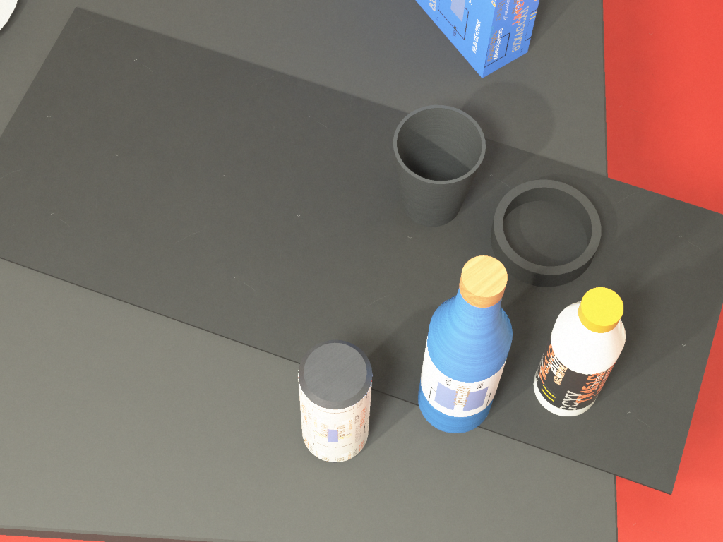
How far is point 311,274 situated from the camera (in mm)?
1082

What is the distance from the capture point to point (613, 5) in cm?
197.8

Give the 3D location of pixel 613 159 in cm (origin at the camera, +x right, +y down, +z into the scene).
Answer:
(36.8, -16.3, 185.6)

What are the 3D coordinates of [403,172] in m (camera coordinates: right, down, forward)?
(0.034, -0.080, 1.028)

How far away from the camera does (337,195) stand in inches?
43.92

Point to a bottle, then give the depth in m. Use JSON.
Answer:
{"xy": [466, 349], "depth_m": 0.883}

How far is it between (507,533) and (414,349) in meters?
0.168

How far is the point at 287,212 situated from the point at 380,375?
172mm

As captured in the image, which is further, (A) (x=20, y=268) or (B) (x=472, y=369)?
(A) (x=20, y=268)

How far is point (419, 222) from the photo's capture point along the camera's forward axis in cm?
110.1

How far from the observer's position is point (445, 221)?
1.099m

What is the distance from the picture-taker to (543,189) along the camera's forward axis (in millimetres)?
1098

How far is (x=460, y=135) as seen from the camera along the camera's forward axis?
1063 mm

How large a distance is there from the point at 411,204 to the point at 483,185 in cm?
8.4

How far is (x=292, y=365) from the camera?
3.440 feet

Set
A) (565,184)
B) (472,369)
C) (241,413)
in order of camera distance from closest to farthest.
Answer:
(472,369) → (241,413) → (565,184)

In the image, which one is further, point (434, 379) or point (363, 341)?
point (363, 341)

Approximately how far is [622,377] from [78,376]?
0.447 m
